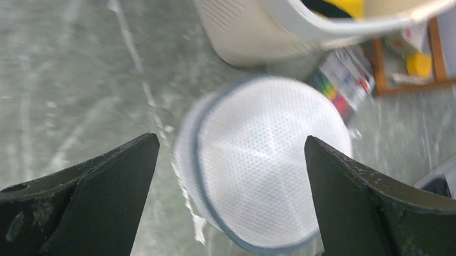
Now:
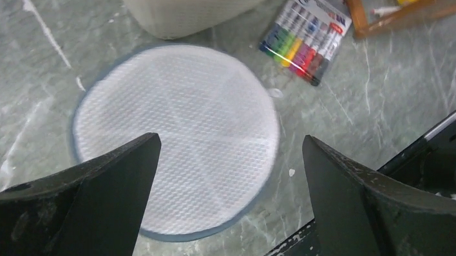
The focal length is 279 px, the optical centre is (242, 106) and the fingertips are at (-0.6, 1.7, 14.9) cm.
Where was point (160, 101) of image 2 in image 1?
[262, 125]
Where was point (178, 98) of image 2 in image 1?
[278, 125]
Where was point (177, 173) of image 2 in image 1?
[263, 192]
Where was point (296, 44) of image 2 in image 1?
[332, 91]
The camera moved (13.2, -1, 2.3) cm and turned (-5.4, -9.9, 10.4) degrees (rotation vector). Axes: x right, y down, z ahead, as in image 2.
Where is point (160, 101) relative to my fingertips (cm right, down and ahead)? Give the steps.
Match in image 1: (262, 125)
Lens distortion: small
Without the rotation = (262, 125) rotated by (5.4, 9.9, -10.4) degrees = (312, 90)
Shift in x = 312 - 160 = 152 px
Pixels from centre = 312 - 242 = 70 px
Depth = (focal length * move right - pixels from centre * move ahead) / shift = (279 * 13.2 - 70 * 2.3) / 152 = (3682.8 - 161) / 152 = 3521.8 / 152 = 23.2 cm
Right of the camera = (x - centre x) * depth / focal length = (160 - 242) * 23.2 / 279 = -6.8 cm
Down from the camera = (y - centre y) * depth / focal length = (101 - 106) * 23.2 / 279 = -0.4 cm
Offset = (right, down, depth) - fingertips = (-6.8, -0.4, 23.2) - (-0.6, 1.7, 14.9) = (-6.2, -2.1, 8.3) cm
Between the fingers? no
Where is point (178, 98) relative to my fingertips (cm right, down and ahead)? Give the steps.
Match in image 1: (278, 125)
Lens distortion: small
Without the rotation = (278, 125) rotated by (5.4, 9.9, -10.4) degrees = (329, 87)
Shift in x = 329 - 178 = 151 px
Pixels from centre = 329 - 242 = 87 px
Depth = (focal length * move right - pixels from centre * move ahead) / shift = (279 * 13.2 - 87 * 2.3) / 151 = (3682.8 - 200.1) / 151 = 3482.7 / 151 = 23.1 cm
Right of the camera = (x - centre x) * depth / focal length = (178 - 242) * 23.1 / 279 = -5.3 cm
Down from the camera = (y - centre y) * depth / focal length = (98 - 106) * 23.1 / 279 = -0.7 cm
Offset = (right, down, depth) - fingertips = (-5.3, -0.7, 23.1) - (-0.6, 1.7, 14.9) = (-4.7, -2.4, 8.2) cm
Between the fingers? no
